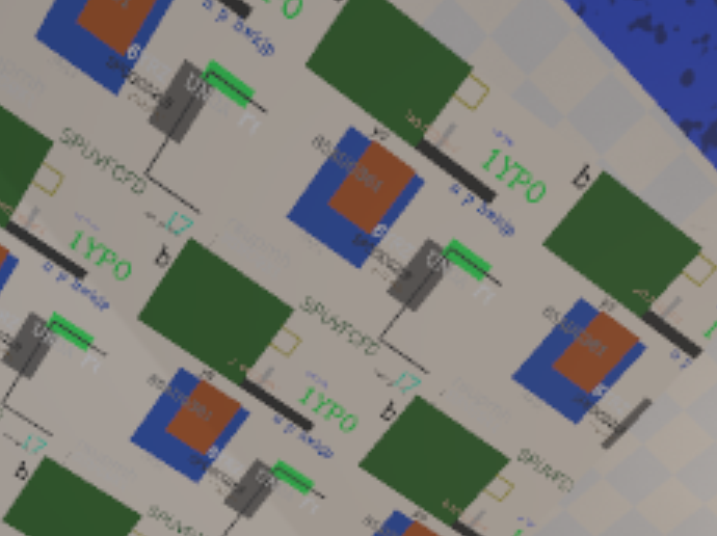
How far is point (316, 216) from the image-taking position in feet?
0.584

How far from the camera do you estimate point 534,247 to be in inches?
7.44

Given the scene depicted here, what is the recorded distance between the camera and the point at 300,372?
18.3cm

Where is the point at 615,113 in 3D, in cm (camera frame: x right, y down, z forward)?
(5.6, -3.3, 18.8)

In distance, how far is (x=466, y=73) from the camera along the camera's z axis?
0.591 feet

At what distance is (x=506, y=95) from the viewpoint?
0.182 meters

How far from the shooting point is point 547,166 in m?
0.187

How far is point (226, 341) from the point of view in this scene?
0.584 ft

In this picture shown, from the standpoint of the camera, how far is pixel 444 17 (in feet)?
0.583

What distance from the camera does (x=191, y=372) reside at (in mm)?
177

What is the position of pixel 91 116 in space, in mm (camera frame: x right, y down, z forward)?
(-63, -36, 165)
